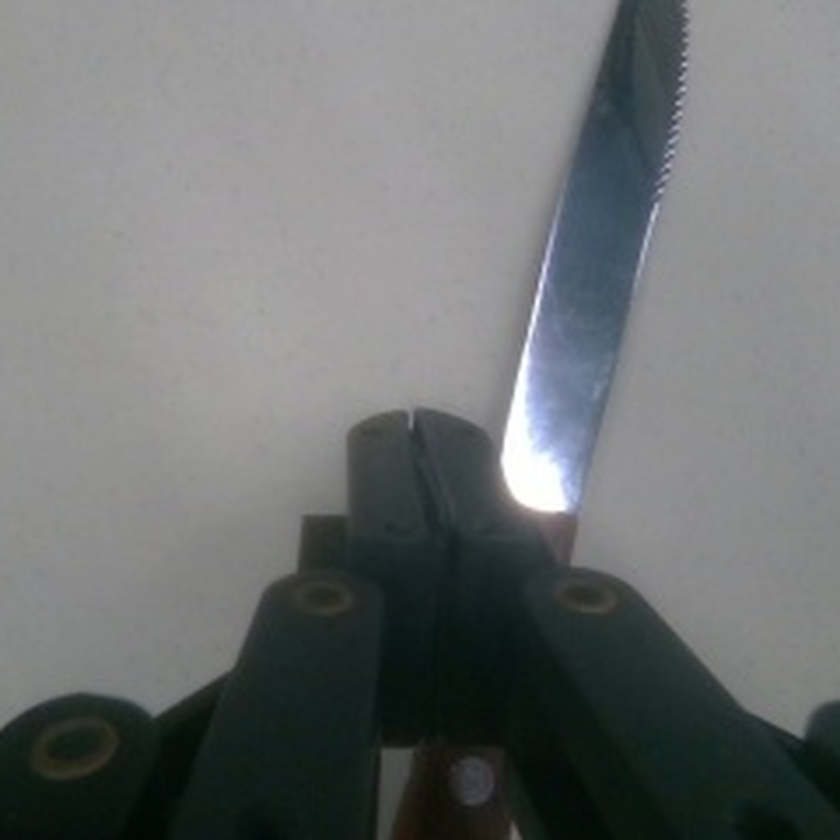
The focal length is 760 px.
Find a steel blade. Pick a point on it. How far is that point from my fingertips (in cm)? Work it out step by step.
Where the fingertips would meet: at (401, 464), depth ≈ 11.2 cm
Steel blade: at (628, 134), depth ≈ 12.7 cm
Forward = object depth − fingertip depth = 12.7 − 11.2 = 1.5 cm
Right of the fingertips ≈ 3.9 cm
Down from the fingertips ≈ -5.4 cm
Distance = √(forward² + right² + down²) = √(1.5² + 3.9² + (-5.4)²) = 6.8 cm
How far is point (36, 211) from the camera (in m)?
0.129
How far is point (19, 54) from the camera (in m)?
0.134
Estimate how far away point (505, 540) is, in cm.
7.5
